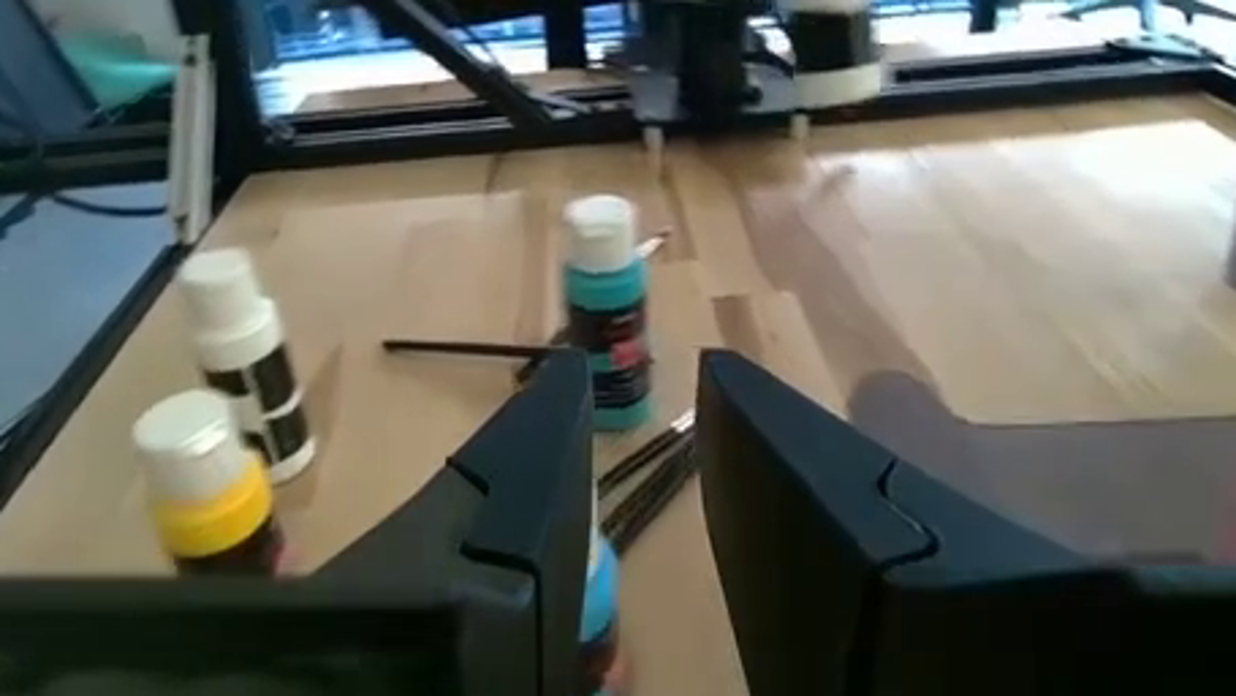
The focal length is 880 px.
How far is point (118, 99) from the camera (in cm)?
336.9
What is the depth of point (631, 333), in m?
0.359
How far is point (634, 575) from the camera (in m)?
0.312
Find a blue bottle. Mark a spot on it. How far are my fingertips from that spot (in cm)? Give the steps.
Where the fingertips would meet: at (657, 377), depth: about 10.9 cm
Blue bottle: at (604, 265), depth: about 34.6 cm
Forward = object depth - fingertip depth = 34.6 - 10.9 = 23.7 cm
Right of the fingertips: about 0.2 cm
Down from the fingertips: about -0.4 cm
Straight-line distance = sqrt(forward^2 + right^2 + down^2) = sqrt(23.7^2 + 0.2^2 + (-0.4)^2) = 23.7 cm
